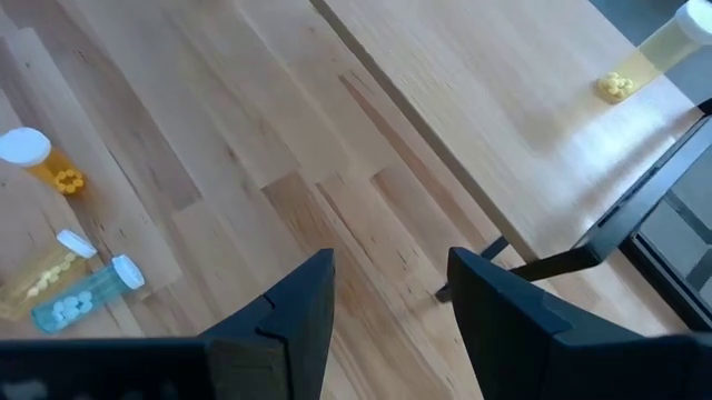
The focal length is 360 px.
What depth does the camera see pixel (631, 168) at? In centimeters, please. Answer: 22.7 centimeters
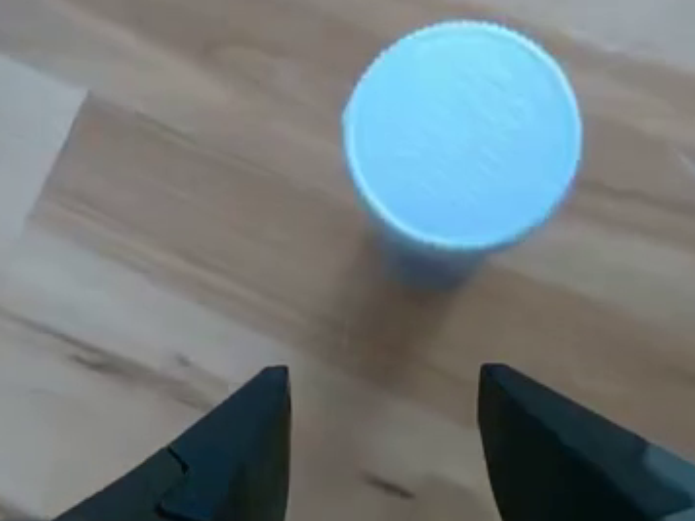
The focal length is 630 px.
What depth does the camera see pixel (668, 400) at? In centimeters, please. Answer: 12.6 centimeters
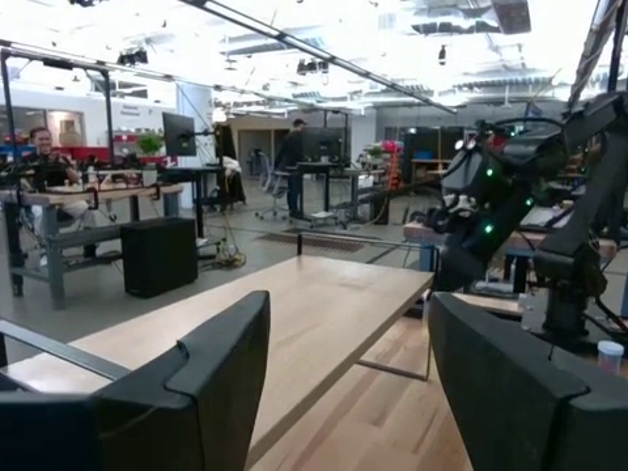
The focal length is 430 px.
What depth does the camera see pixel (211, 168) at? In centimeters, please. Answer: 433.4 centimeters
